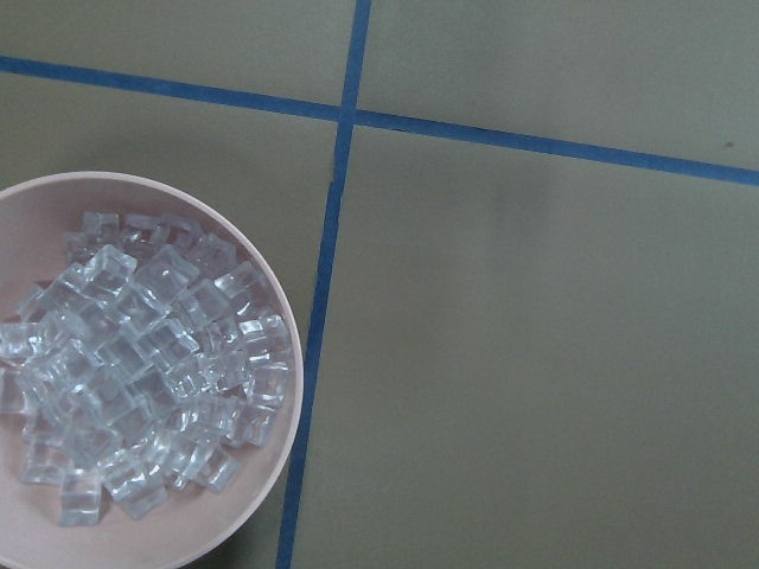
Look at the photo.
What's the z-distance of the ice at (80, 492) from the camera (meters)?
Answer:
around 0.307 meters
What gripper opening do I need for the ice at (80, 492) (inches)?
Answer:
around 0.8 inches
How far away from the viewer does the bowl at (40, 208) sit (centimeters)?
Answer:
around 28.4 centimeters
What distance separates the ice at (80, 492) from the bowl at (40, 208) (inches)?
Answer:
around 6.2 inches
